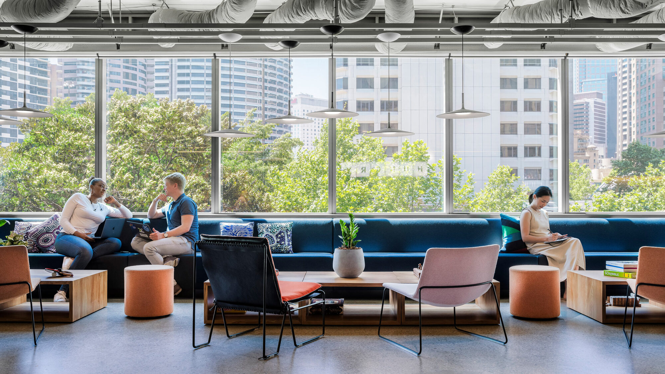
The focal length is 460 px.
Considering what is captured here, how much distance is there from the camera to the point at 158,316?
14.6 feet

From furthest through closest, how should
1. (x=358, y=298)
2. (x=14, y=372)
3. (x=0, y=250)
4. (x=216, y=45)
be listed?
(x=216, y=45)
(x=358, y=298)
(x=0, y=250)
(x=14, y=372)

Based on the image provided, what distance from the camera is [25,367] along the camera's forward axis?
311 cm

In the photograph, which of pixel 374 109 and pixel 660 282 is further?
pixel 374 109

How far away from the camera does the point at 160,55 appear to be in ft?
22.4

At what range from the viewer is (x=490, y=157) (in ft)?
22.7

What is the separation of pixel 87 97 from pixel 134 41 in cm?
176

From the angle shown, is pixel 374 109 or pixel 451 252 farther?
pixel 374 109

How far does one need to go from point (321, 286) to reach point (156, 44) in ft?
15.7

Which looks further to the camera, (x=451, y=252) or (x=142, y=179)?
(x=142, y=179)

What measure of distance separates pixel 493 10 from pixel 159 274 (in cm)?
572

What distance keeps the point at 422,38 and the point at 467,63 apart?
1.64 meters

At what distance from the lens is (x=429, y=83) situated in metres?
6.99

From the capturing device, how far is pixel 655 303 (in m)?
4.73

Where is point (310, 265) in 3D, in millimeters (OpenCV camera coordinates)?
(-269, 955, 5609)

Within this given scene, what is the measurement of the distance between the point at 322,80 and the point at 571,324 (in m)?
4.66

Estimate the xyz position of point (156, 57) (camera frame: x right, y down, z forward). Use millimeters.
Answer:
(-2636, -1940, 6914)

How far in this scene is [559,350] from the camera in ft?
11.5

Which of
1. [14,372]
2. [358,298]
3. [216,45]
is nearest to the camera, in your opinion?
[14,372]

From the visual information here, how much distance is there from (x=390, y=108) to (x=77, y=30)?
4.17 meters

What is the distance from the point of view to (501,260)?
549 cm

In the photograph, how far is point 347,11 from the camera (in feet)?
16.8

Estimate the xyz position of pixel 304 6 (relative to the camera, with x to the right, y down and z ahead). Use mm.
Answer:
(-313, -2042, 5203)
